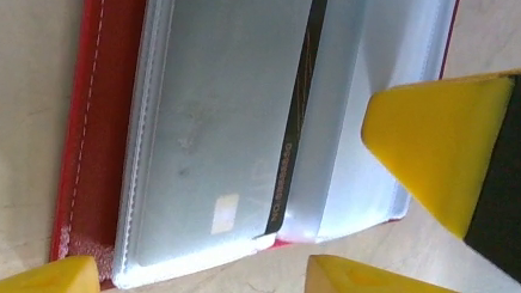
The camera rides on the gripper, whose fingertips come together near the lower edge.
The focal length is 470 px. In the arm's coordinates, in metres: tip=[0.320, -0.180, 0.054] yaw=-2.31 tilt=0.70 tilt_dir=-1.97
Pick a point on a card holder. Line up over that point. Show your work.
Card holder: pixel (91, 79)
Spot straight below the gripper: (137, 233)
Offset right in the image ~ -0.006 m
Offset up in the image ~ 0.038 m
Image right, in the arm's axes = (cos(yaw), sin(yaw)) = (cos(-2.31), sin(-2.31)) = (-0.674, -0.739)
Image up, in the arm's axes = (-sin(yaw), cos(yaw)) = (0.739, -0.674)
Move = offset right * image right + offset up * image up = -0.006 * (-0.674, -0.739) + 0.038 * (0.739, -0.674) = (0.032, -0.021) m
New position = tip + move = (0.320, -0.180) + (0.032, -0.021) = (0.352, -0.201) m
Distance to move = sqrt(0.032**2 + (-0.021)**2) = 0.038 m
Already lined up (within 0.02 m)? 0.038 >= 0.02, so no
